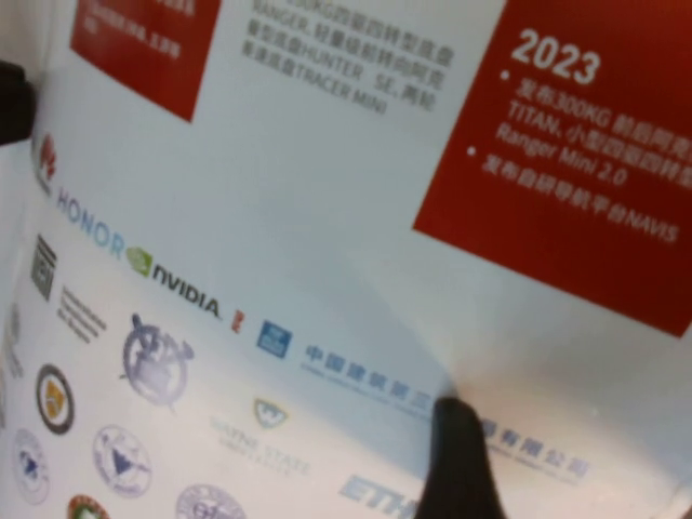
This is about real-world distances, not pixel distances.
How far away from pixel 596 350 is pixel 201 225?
0.243ft

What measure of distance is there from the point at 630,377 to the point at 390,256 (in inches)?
1.73

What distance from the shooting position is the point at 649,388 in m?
0.11

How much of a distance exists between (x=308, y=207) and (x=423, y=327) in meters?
0.03

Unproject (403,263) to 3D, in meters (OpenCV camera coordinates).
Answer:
(0.011, -0.002, 0.114)

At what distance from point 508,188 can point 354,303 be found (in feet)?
0.11

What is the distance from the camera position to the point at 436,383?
0.12m

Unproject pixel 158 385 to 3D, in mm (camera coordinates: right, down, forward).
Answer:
(-39, 24, 140)

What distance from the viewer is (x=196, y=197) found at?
0.12 m

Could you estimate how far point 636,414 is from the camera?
4.29 inches

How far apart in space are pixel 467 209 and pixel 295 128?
0.03 metres

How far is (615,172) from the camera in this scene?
0.331 ft

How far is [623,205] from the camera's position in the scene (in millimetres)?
102

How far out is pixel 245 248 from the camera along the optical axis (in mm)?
123

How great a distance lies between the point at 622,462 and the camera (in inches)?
4.41

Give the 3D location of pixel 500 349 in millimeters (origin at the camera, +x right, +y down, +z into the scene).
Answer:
(27, 13, 113)

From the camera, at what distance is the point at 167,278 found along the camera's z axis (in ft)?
0.43
